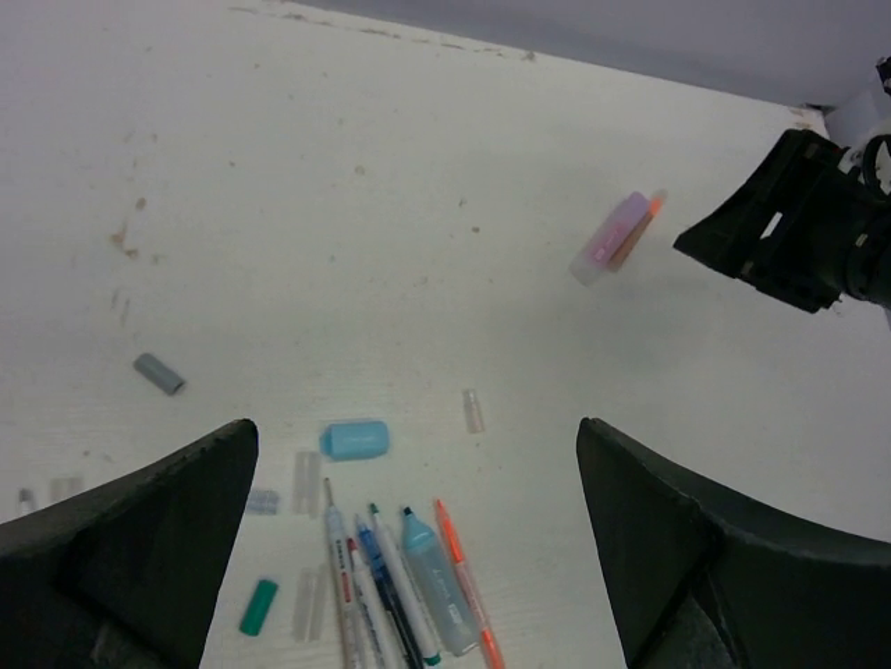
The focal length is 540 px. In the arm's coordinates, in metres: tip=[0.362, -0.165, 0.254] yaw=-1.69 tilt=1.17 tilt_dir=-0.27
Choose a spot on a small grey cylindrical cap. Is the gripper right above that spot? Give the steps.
Small grey cylindrical cap: pixel (159, 374)
Spot straight below the gripper: (315, 474)
Offset right in the image ≈ -0.103 m
Offset up in the image ≈ 0.059 m
Image right, in the arm's axes = (cos(yaw), sin(yaw)) = (cos(-1.69), sin(-1.69)) = (-0.119, -0.993)
Image up, in the arm's axes = (-sin(yaw), cos(yaw)) = (0.993, -0.119)
Move = offset right * image right + offset up * image up = -0.103 * (-0.119, -0.993) + 0.059 * (0.993, -0.119) = (0.071, 0.095) m
Goal = tip + move = (0.362, -0.165) + (0.071, 0.095) = (0.433, -0.070) m
Length of the move = sqrt(0.071^2 + 0.095^2) = 0.119 m
Lined up (within 0.02 m)? 0.119 >= 0.02, so no
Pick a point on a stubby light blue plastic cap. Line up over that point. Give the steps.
Stubby light blue plastic cap: pixel (354, 441)
Spot straight below the gripper: (315, 474)
Offset right in the image ≈ 0.022 m
Offset up in the image ≈ 0.023 m
Image right, in the arm's axes = (cos(yaw), sin(yaw)) = (cos(-1.69), sin(-1.69)) = (-0.119, -0.993)
Image up, in the arm's axes = (-sin(yaw), cos(yaw)) = (0.993, -0.119)
Move = offset right * image right + offset up * image up = 0.022 * (-0.119, -0.993) + 0.023 * (0.993, -0.119) = (0.020, -0.025) m
Goal = tip + move = (0.362, -0.165) + (0.020, -0.025) = (0.382, -0.190) m
Length of the move = sqrt(0.020^2 + (-0.025)^2) = 0.032 m
Lined up to begin with (within 0.02 m)? 0.032 >= 0.02, so no
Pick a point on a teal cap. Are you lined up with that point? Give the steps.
Teal cap: pixel (259, 608)
Spot straight below the gripper: (315, 474)
Offset right in the image ≈ -0.029 m
Offset up in the image ≈ -0.080 m
Image right, in the arm's axes = (cos(yaw), sin(yaw)) = (cos(-1.69), sin(-1.69)) = (-0.119, -0.993)
Image up, in the arm's axes = (-sin(yaw), cos(yaw)) = (0.993, -0.119)
Move = offset right * image right + offset up * image up = -0.029 * (-0.119, -0.993) + (-0.080) * (0.993, -0.119) = (-0.076, 0.038) m
Goal = tip + move = (0.362, -0.165) + (-0.076, 0.038) = (0.286, -0.127) m
Length of the move = sqrt((-0.076)^2 + 0.038^2) = 0.085 m
Lined up (within 0.02 m)? 0.085 >= 0.02, so no
